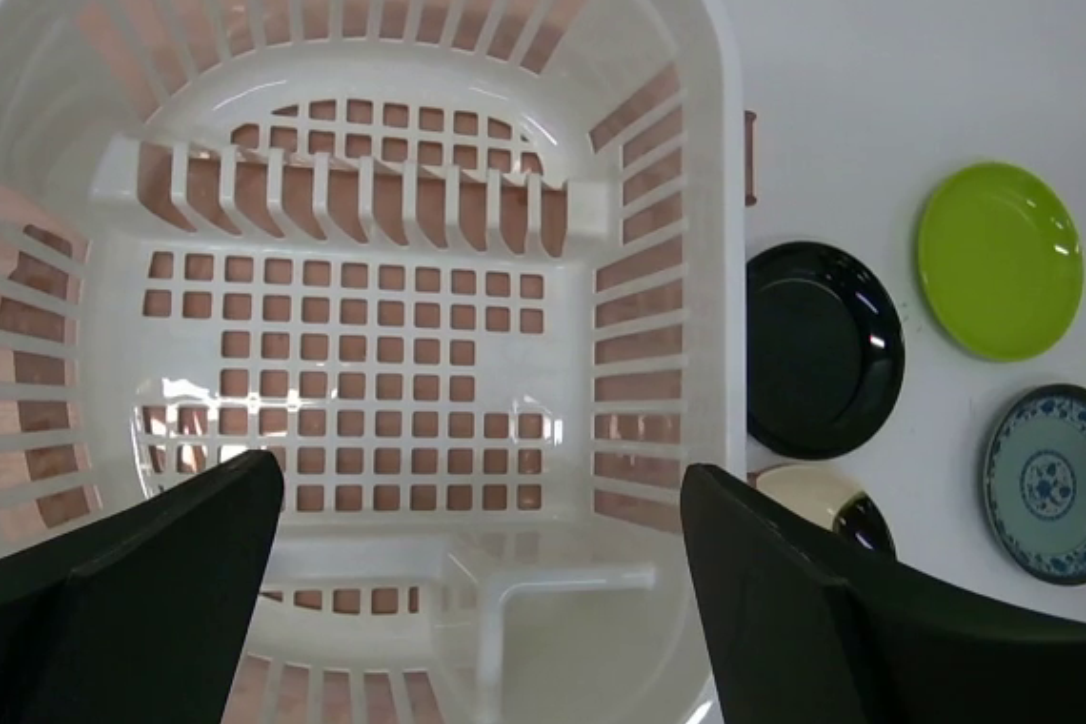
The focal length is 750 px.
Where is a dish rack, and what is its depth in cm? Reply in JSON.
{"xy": [368, 201], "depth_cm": 40.5}
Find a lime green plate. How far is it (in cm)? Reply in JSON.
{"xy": [999, 256], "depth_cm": 56.8}
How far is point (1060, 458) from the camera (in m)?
0.571
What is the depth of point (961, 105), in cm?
57.3
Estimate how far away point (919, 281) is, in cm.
55.1
